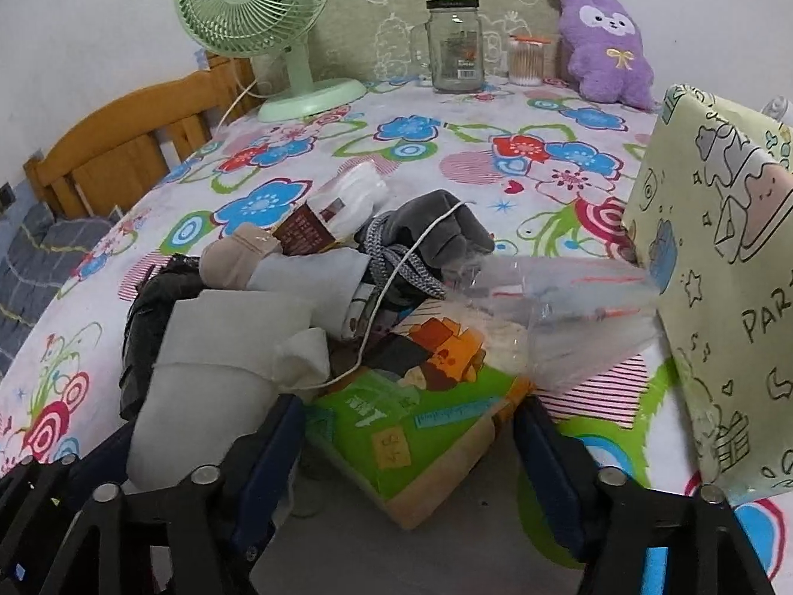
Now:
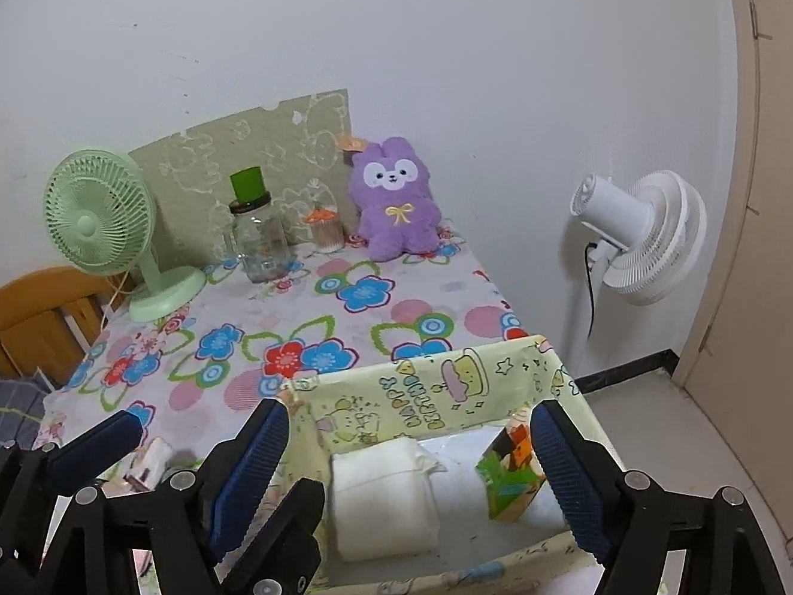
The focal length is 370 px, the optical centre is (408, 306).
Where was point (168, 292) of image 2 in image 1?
[319, 92]
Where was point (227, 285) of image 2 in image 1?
[400, 94]
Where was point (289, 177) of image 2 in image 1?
[485, 4]
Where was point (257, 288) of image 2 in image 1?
[448, 96]
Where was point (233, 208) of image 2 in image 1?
[432, 2]
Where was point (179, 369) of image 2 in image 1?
[350, 147]
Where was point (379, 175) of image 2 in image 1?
[598, 18]
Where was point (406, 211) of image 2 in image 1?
[628, 59]
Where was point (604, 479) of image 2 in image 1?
on the gripper
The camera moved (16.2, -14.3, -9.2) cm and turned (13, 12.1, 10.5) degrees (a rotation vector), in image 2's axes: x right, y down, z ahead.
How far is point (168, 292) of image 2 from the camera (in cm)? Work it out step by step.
Match in image 1: (319, 92)
Lens distortion: too large to triangulate
Depth ≈ 57.5 cm
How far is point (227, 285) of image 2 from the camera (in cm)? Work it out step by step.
Match in image 1: (400, 94)
Lens distortion: too large to triangulate
Depth ≈ 60.4 cm
